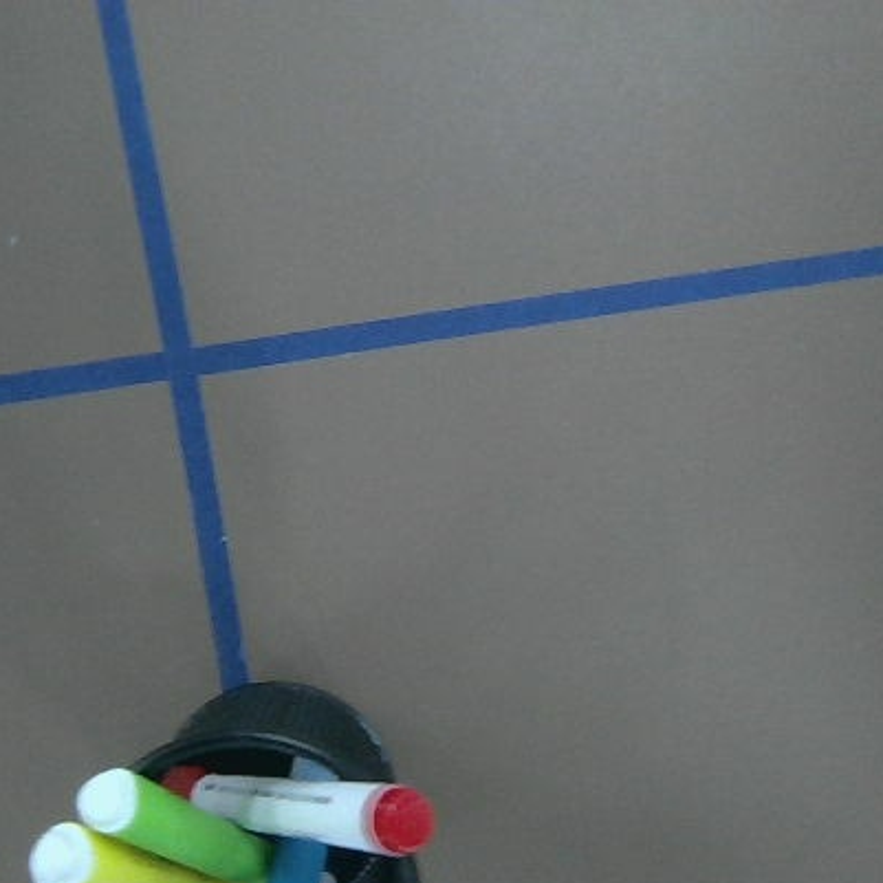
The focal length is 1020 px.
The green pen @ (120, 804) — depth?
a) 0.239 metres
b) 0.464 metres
a
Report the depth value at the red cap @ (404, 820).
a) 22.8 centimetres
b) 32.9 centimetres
a
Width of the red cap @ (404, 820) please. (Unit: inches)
0.6 inches.
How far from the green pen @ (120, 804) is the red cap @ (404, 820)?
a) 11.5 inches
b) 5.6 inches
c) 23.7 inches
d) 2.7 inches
d
